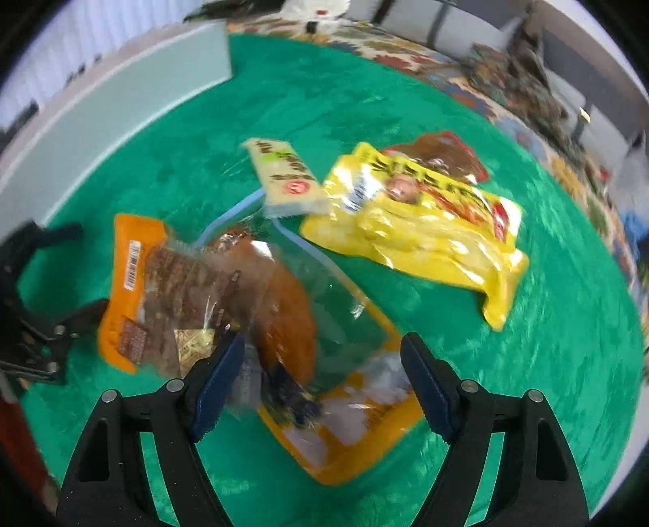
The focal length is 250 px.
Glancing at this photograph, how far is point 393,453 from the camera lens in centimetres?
10.8

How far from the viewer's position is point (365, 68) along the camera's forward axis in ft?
0.972

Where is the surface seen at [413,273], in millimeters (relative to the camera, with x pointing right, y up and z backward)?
(55, -3, -147)

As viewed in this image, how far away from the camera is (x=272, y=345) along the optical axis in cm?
11.9

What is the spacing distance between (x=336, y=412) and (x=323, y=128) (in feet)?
0.749

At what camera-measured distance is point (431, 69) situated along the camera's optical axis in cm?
52.0

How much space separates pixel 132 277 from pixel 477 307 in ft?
0.728

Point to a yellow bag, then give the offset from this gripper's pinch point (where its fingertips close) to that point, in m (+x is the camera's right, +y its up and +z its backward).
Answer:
(422, 227), offset (0.062, 0.062, -0.019)

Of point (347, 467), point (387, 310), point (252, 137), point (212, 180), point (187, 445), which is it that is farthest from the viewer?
point (252, 137)

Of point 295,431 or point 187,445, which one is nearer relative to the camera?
point 187,445

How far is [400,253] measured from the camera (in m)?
0.148

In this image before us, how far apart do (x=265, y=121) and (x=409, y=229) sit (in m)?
0.177

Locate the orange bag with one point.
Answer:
(211, 300)

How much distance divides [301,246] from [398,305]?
68mm

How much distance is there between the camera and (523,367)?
12.9 cm

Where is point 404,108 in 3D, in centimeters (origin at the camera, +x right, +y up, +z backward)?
(9.9, 19.3, -24.5)

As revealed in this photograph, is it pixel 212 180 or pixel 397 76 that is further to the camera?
pixel 397 76

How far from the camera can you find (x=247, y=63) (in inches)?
11.51

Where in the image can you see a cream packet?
[288,178]

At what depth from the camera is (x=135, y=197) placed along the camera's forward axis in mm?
169

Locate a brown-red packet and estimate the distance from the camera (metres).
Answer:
(442,154), 0.201 metres
